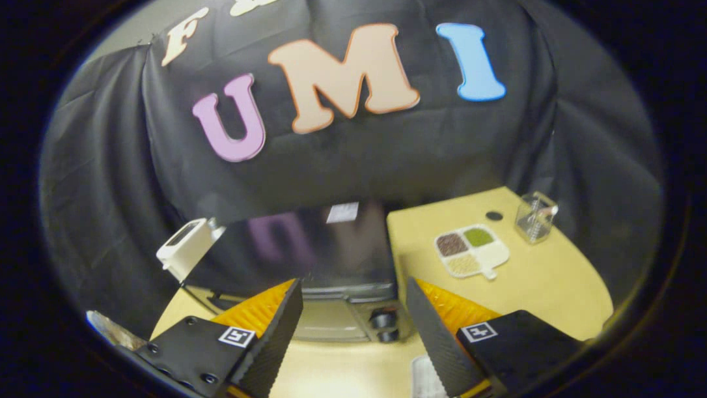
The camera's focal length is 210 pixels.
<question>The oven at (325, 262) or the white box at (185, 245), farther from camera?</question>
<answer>the white box</answer>
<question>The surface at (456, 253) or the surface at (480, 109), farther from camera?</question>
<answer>the surface at (480, 109)</answer>
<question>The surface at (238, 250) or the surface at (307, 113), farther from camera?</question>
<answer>the surface at (307, 113)</answer>
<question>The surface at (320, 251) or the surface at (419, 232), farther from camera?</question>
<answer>the surface at (419, 232)</answer>
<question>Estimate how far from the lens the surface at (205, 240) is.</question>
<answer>53.5 centimeters</answer>
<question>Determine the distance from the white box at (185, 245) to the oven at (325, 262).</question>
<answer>49.0 centimeters</answer>
